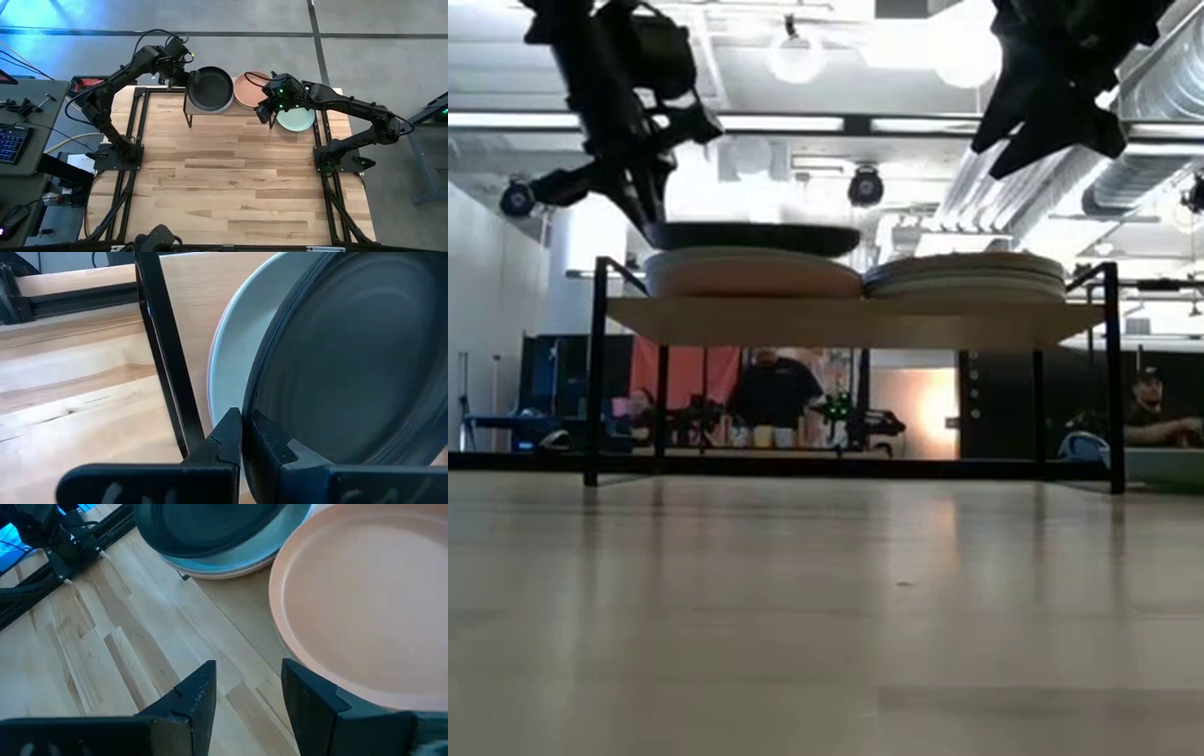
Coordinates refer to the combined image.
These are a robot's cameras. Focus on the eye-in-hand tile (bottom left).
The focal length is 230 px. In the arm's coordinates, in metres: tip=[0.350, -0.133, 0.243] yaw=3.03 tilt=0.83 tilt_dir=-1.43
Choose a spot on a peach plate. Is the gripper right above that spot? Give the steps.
Peach plate: at (370, 595)
Spot straight below the gripper: (281, 713)
Error right in the picture ≈ 0.092 m
Error up in the picture ≈ 0.080 m
Picture right, in the arm's axes = (cos(yaw), sin(yaw)) = (cos(3.03), sin(3.03)) = (-0.994, 0.111)
Picture up, in the arm's axes = (-sin(yaw), cos(yaw)) = (-0.111, -0.994)
Move = error right * picture right + error up * picture up = 0.092 * (-0.994, 0.111) + 0.080 * (-0.111, -0.994) = (-0.100, -0.069) m
Target = tip + move = (0.350, -0.133) + (-0.100, -0.069) = (0.250, -0.202) m
Length of the move = sqrt((-0.100)^2 + (-0.069)^2) = 0.121 m
Lined up (within 0.02 m)? 0.121 >= 0.02, so no
